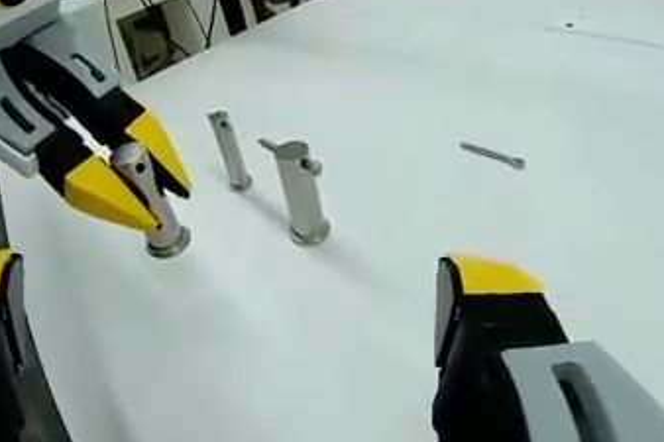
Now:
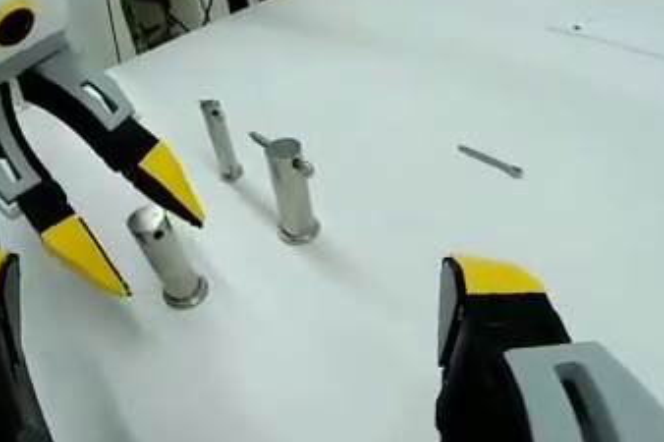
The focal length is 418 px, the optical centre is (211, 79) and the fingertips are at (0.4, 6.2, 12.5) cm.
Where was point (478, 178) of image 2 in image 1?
[480, 172]
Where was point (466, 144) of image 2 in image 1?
[467, 141]
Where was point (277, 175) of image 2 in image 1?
[286, 178]
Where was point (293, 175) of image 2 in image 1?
[302, 175]
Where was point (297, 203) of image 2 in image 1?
[307, 205]
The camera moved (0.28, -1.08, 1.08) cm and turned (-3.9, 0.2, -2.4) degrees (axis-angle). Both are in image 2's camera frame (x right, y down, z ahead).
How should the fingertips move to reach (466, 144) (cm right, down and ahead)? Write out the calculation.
Same point in image 1: (467, 141)
Lens distortion: too large to triangulate
Depth ≈ 25.8 cm
Right of the camera ≈ 18.4 cm
Down from the camera ≈ 4.7 cm
From the fingertips = (right, down, depth) - fingertips = (18.4, 4.7, 25.8) - (0.4, 6.2, 12.5) = (18.0, -1.5, 13.3) cm
Would closing now pinch that exact spot? no
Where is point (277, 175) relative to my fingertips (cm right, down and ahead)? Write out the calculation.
Same point in image 1: (286, 178)
Lens distortion: small
Without the rotation = (286, 178) rotated by (3.9, -0.2, 2.4) degrees = (280, 151)
Shift in y = 151 - 175 = -24 px
Pixels from centre = 151 - 79 = 72 px
Depth = (focal length * move down - pixels from centre * move ahead) / shift = (418 * (-1.08) - 72 * 1.08) / (-24) = (-451.44 - 77.76) / (-24) = -529.2 / (-24) = 22.1 cm
Right of the camera ≈ 3.6 cm
Down from the camera ≈ 5.2 cm
From the fingertips = (right, down, depth) - fingertips = (3.6, 5.2, 22.1) - (0.4, 6.2, 12.5) = (3.2, -1.0, 9.6) cm
Would closing now pinch that exact spot? no
